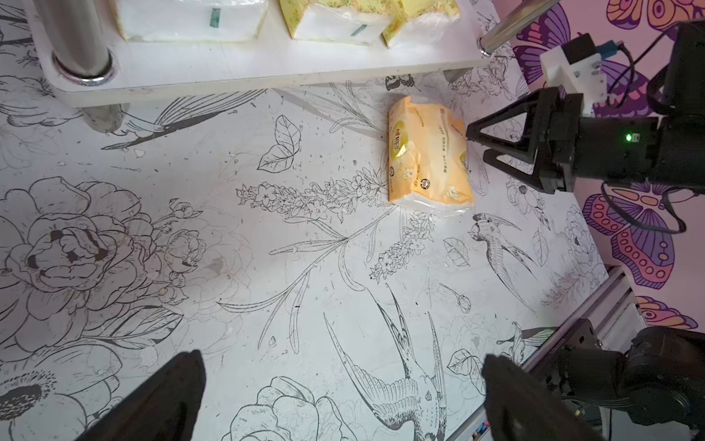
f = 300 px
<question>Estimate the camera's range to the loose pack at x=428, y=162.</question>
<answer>Somewhere near 13.2 in.</answer>
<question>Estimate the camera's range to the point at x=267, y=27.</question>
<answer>Somewhere near 9.5 in.</answer>
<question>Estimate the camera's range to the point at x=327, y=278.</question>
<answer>Somewhere near 11.4 in.</answer>
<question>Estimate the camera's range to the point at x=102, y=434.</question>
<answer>Somewhere near 2.4 in.</answer>
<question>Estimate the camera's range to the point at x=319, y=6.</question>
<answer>Somewhere near 9.0 in.</answer>
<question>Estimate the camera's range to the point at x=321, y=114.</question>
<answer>Somewhere near 13.0 in.</answer>
